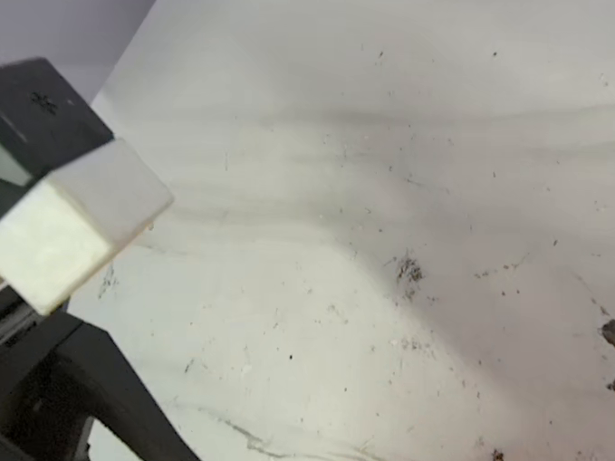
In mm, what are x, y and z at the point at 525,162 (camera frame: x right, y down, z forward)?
(112, -32, 294)

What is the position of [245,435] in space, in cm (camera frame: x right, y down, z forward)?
(-3.1, 11.0, 36.9)

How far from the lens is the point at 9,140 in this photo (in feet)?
0.456

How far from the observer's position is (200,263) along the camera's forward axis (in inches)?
17.43

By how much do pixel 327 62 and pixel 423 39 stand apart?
0.076 metres

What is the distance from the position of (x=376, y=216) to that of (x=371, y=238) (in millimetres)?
12

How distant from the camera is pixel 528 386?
10.34 inches

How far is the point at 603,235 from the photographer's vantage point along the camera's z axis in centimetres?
25.7

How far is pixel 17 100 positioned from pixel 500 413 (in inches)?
8.63

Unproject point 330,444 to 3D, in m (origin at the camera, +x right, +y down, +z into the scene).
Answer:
(0.015, 0.104, 0.326)

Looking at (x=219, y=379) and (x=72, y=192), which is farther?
(x=219, y=379)

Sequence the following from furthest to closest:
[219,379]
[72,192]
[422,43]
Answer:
[219,379] → [422,43] → [72,192]

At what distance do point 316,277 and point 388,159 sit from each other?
0.254 ft

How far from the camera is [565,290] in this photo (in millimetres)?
262

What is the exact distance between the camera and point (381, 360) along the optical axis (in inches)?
12.56

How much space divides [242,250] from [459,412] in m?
0.188

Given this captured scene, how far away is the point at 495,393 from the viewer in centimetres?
27.2

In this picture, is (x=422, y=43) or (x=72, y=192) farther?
(x=422, y=43)

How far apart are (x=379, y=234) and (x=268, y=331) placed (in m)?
0.090

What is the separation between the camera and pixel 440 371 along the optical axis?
29.5 centimetres

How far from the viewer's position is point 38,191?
0.453 ft

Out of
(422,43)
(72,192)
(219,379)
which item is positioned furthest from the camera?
(219,379)
